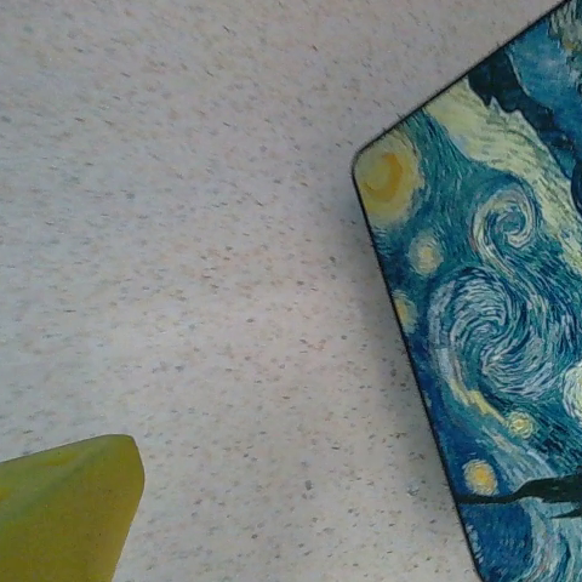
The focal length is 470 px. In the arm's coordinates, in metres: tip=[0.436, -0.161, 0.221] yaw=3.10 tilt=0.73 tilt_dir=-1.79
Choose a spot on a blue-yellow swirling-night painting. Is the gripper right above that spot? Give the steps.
Blue-yellow swirling-night painting: pixel (558, 209)
Where the gripper would land: (316, 427)
Gap right in the picture ≈ 0.091 m
Gap up in the picture ≈ 0.092 m
Picture right, in the arm's axes = (cos(yaw), sin(yaw)) = (cos(3.10), sin(3.10)) = (-0.999, 0.042)
Picture up, in the arm's axes = (-sin(yaw), cos(yaw)) = (-0.042, -0.999)
Move = gap right · picture right + gap up · picture up = 0.091 · (-0.999, 0.042) + 0.092 · (-0.042, -0.999) = (-0.095, -0.088) m
Target = tip + move = (0.436, -0.161) + (-0.095, -0.088) = (0.341, -0.249) m
Distance to move = √((-0.095)² + (-0.088)²) = 0.129 m
Lined up (within 0.02 m)? 0.129 ≥ 0.02, so no
